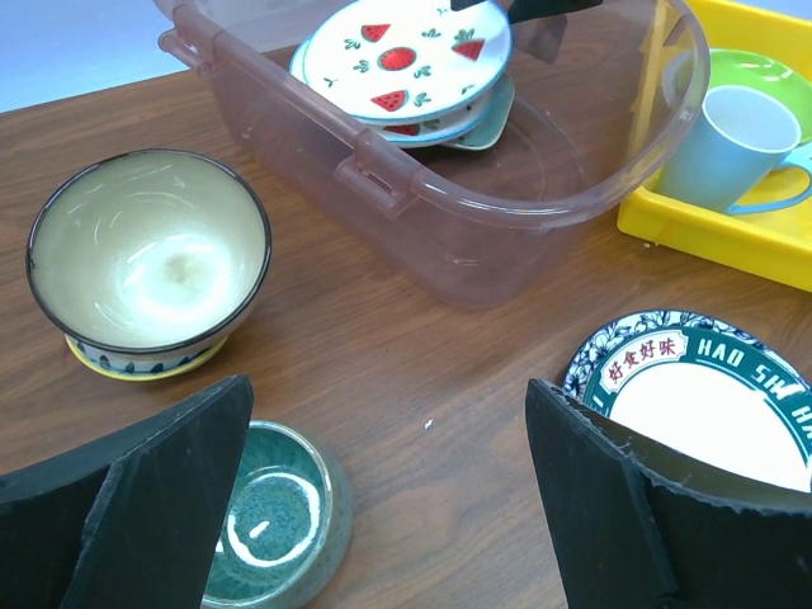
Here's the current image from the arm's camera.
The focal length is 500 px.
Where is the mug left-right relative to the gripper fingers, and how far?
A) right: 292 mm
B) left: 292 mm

A)

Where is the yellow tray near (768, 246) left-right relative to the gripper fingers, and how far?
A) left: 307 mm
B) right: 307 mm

B)

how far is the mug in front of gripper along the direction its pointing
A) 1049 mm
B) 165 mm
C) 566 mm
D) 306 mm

D)

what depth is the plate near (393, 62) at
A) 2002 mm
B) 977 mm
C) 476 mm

C)

